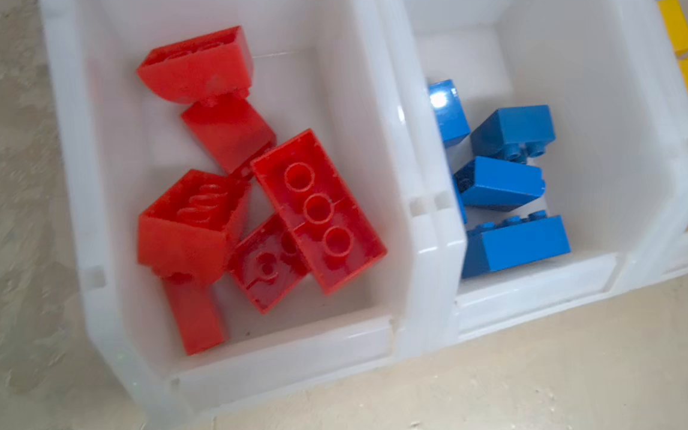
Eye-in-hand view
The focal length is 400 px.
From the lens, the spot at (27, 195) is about twenty-one centimetres away.
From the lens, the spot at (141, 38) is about twenty centimetres away.
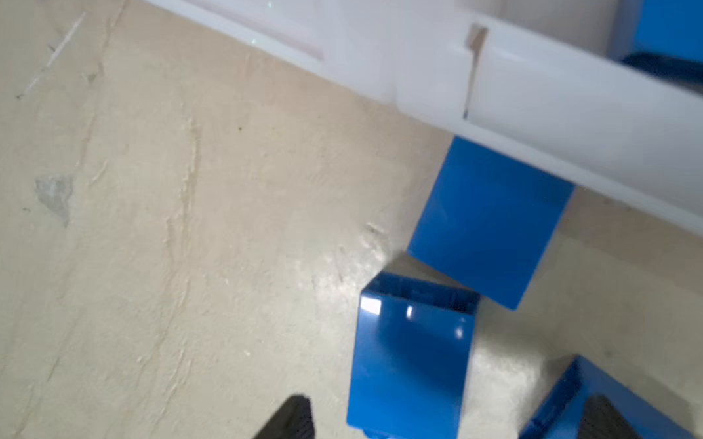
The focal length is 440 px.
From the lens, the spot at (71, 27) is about seventeen centimetres away.
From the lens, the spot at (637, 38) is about seven centimetres away.
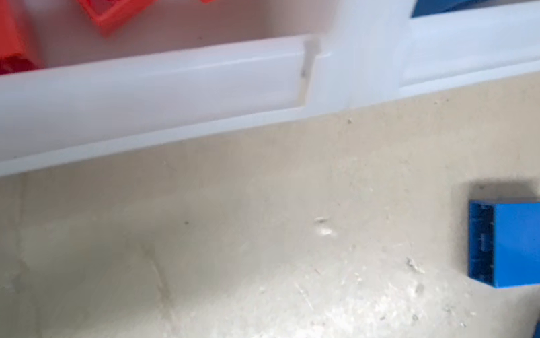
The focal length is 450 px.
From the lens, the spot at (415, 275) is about eighteen centimetres away.
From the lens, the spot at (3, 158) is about twelve centimetres away.
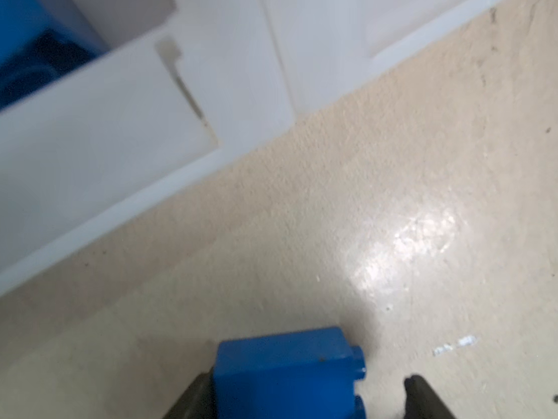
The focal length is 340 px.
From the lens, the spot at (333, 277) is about ten centimetres away.
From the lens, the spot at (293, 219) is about ten centimetres away.
